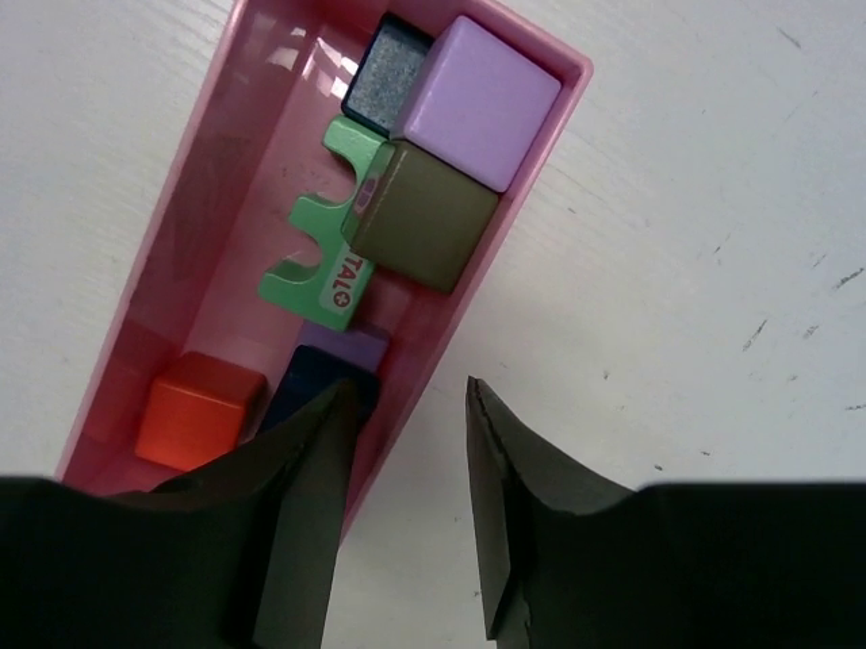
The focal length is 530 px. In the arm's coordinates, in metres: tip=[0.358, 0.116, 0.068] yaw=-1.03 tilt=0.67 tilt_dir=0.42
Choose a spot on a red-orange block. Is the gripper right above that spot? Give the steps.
Red-orange block: pixel (203, 399)
Spot straight below the gripper: (410, 391)
Offset right in the image ≈ -0.064 m
Offset up in the image ≈ -0.010 m
Image right, in the arm's axes = (cos(yaw), sin(yaw)) = (cos(-1.03), sin(-1.03)) = (0.515, -0.857)
Image up, in the arm's axes = (-sin(yaw), cos(yaw)) = (0.857, 0.515)
Move = offset right × image right + offset up × image up = -0.064 × (0.515, -0.857) + (-0.010) × (0.857, 0.515) = (-0.042, 0.050) m
New position = tip + move = (0.358, 0.116) + (-0.042, 0.050) = (0.316, 0.166) m
Distance to move = √((-0.042)² + 0.050²) = 0.065 m
Lined up (within 0.02 m)? 0.065 ≥ 0.02, so no
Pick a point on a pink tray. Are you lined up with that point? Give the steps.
Pink tray: pixel (251, 154)
Spot straight below the gripper: (410, 391)
Offset right in the image ≈ -0.049 m
Offset up in the image ≈ 0.067 m
Image right, in the arm's axes = (cos(yaw), sin(yaw)) = (cos(-1.03), sin(-1.03)) = (0.515, -0.857)
Image up, in the arm's axes = (-sin(yaw), cos(yaw)) = (0.857, 0.515)
Move = offset right × image right + offset up × image up = -0.049 × (0.515, -0.857) + 0.067 × (0.857, 0.515) = (0.032, 0.076) m
New position = tip + move = (0.358, 0.116) + (0.032, 0.076) = (0.390, 0.192) m
Distance to move = √(0.032² + 0.076²) = 0.082 m
Lined up (within 0.02 m)? 0.082 ≥ 0.02, so no
